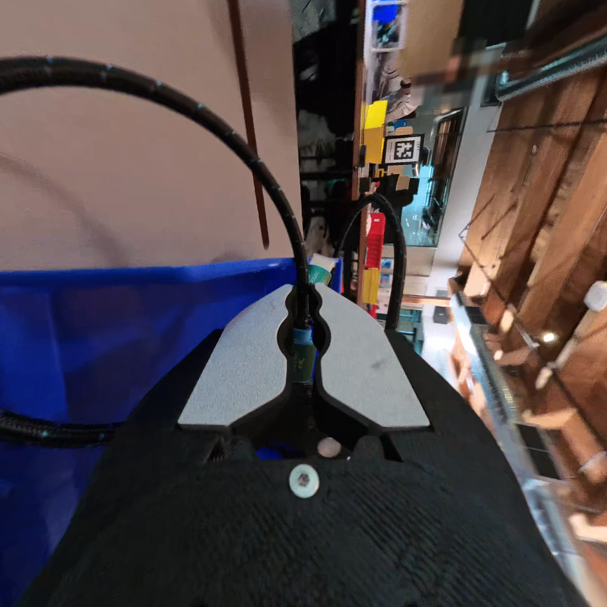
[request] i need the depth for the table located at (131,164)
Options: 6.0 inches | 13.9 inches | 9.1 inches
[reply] 6.0 inches
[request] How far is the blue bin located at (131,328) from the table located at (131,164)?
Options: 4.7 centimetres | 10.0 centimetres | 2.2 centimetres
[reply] 10.0 centimetres
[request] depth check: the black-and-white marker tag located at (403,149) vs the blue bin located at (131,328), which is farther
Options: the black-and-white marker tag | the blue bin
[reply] the black-and-white marker tag
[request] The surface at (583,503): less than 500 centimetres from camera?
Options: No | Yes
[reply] Yes
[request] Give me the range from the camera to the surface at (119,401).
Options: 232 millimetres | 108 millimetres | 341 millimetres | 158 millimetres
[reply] 158 millimetres
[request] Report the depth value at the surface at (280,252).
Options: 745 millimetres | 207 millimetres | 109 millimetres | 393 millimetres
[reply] 393 millimetres
